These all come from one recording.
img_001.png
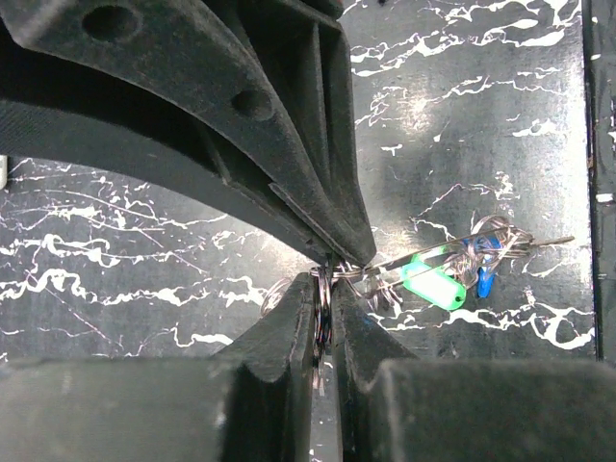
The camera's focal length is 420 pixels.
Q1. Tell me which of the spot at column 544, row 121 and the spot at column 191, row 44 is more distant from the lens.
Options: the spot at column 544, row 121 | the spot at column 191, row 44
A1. the spot at column 544, row 121

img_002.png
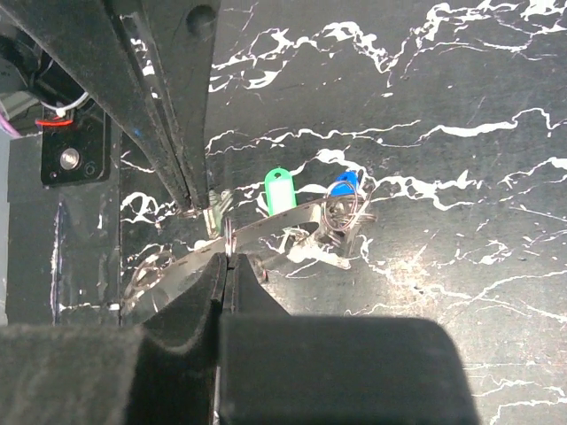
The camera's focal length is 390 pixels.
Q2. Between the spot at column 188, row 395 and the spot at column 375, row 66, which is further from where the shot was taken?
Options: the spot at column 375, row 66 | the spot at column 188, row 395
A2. the spot at column 375, row 66

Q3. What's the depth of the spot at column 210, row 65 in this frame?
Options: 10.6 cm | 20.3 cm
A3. 10.6 cm

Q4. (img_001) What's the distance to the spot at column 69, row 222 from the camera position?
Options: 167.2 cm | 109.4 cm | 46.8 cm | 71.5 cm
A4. 46.8 cm

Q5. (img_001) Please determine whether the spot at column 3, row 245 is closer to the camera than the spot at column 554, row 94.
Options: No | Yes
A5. No

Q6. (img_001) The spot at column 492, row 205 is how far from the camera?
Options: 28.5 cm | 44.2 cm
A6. 28.5 cm

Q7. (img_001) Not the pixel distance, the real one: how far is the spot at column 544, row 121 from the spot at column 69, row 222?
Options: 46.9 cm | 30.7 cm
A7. 46.9 cm

